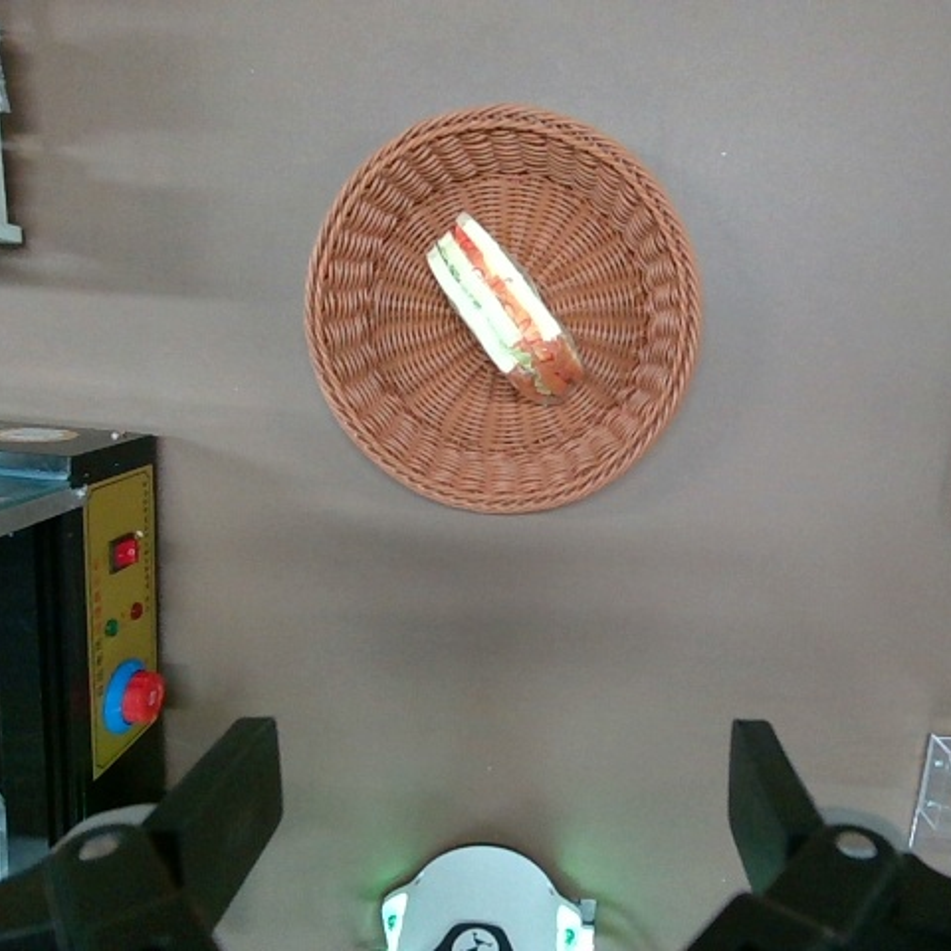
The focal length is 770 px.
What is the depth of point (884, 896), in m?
0.095
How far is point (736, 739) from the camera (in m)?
0.141
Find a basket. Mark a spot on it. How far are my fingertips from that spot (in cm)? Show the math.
Where the fingertips would meet: pixel (511, 732), depth ≈ 16.3 cm
Basket: pixel (377, 377), depth ≈ 61.3 cm
Forward = object depth - fingertip depth = 61.3 - 16.3 = 45.0 cm
Right of the fingertips ≈ -14.0 cm
Down from the fingertips ≈ -13.9 cm
Distance = √(forward² + right² + down²) = √(45.0² + (-14.0)² + (-13.9)²) = 49.1 cm
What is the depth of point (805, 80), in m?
0.587
